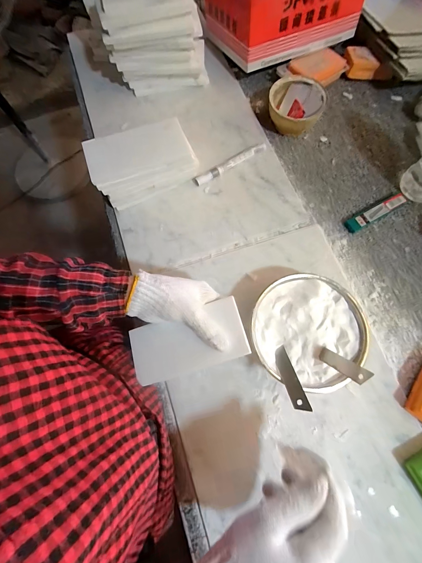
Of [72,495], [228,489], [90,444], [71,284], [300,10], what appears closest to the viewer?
[72,495]

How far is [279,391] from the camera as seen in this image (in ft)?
1.219

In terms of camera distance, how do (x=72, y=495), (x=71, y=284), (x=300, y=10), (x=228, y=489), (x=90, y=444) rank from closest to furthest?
(x=72, y=495) → (x=90, y=444) → (x=71, y=284) → (x=228, y=489) → (x=300, y=10)

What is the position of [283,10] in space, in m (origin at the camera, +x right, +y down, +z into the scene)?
(0.119, -0.447, 0.449)

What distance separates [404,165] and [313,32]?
29.8 cm

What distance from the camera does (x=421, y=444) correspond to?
1.161 feet

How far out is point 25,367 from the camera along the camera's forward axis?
0.173m

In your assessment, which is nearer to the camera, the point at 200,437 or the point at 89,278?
the point at 89,278

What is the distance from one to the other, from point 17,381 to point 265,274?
0.334 m

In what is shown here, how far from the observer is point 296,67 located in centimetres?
52.5

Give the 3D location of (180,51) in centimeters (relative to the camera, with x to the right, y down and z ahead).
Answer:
(-5.3, -40.2, 47.5)

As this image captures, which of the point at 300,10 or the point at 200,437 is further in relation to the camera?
the point at 300,10

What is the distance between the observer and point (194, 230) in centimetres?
44.5

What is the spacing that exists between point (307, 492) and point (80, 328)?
0.908ft

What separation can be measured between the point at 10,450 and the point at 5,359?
0.050 metres

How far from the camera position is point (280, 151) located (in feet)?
1.646

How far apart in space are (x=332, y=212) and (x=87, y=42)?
0.586 m

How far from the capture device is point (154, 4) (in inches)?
16.18

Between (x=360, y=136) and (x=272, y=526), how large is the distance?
0.606m

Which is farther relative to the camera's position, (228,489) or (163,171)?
(163,171)

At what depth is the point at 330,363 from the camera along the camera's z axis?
0.331 meters

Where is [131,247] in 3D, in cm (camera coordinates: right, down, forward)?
(-13.0, -5.6, 44.6)

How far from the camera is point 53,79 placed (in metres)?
1.693
